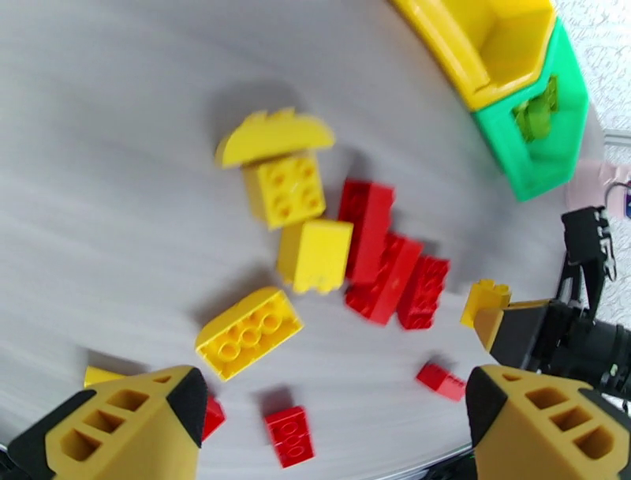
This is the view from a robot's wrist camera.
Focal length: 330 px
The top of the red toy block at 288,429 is 0.02 metres above the table.
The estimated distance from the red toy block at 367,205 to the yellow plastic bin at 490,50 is 0.22 metres.
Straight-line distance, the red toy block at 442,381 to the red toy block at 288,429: 0.16 metres.
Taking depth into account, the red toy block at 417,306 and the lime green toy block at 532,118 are 0.23 metres apart.
